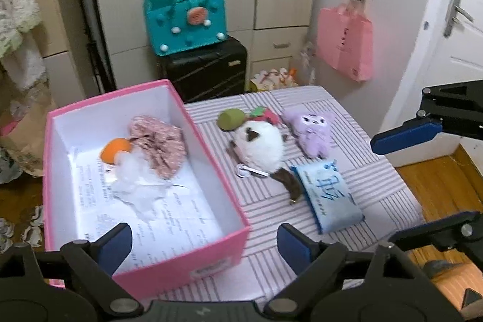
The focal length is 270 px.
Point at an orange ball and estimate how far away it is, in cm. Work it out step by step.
Location: (116, 150)
Edge pixels: (101, 161), (128, 139)
Apparent size = √((128 - 101)² + (161 - 139)²) = 35 px
Actual size ≈ 5.3 cm
Distance = focal length · actual size / apparent size = 270 · 5.3 / 35 = 40.9 cm
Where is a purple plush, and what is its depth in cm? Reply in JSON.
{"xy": [311, 129], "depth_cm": 43.8}
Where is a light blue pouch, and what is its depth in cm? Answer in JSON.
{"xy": [329, 196], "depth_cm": 36.6}
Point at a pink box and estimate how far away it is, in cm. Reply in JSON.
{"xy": [210, 268], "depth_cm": 28.3}
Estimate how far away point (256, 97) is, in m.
0.55
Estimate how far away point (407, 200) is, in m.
0.37
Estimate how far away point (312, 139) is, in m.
0.43
